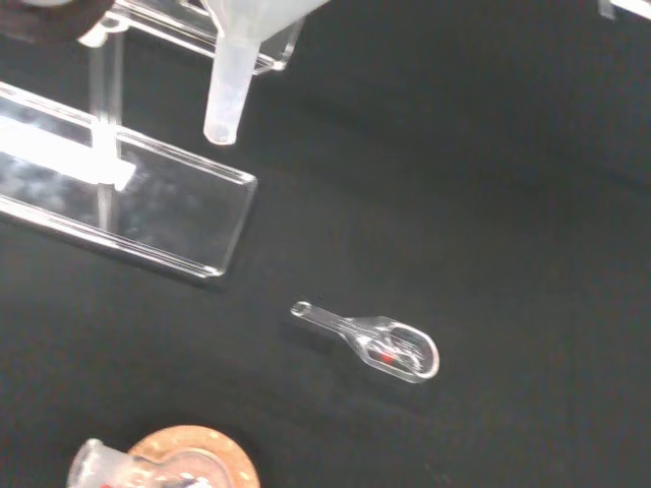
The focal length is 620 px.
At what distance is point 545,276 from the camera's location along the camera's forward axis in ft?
1.72

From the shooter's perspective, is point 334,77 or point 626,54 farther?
point 626,54

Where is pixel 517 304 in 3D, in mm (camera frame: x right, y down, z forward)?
(151, 48, 498)

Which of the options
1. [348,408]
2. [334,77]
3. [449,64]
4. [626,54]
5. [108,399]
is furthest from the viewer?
[626,54]

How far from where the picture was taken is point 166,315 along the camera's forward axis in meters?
0.41

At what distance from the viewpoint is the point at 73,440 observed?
0.35 meters

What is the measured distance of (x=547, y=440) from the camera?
440 mm

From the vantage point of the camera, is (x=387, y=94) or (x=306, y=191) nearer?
(x=306, y=191)

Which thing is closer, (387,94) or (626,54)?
(387,94)

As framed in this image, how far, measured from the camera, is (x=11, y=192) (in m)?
0.42

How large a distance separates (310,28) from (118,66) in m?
0.28

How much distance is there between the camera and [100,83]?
1.238ft

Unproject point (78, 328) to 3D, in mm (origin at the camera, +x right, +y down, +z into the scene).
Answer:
(-153, 52, 385)

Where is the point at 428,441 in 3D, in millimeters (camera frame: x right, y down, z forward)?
(66, 130, 413)

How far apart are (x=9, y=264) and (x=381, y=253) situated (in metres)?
0.26

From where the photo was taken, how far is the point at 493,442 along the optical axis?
16.81 inches

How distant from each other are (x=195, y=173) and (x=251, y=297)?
111mm

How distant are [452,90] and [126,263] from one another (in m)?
0.37

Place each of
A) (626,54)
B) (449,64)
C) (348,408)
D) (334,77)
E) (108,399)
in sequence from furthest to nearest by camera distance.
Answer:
(626,54) → (449,64) → (334,77) → (348,408) → (108,399)

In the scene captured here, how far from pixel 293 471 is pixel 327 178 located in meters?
0.23

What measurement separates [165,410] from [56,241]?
135 mm

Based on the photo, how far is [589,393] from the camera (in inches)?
18.61

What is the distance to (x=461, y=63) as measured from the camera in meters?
0.65
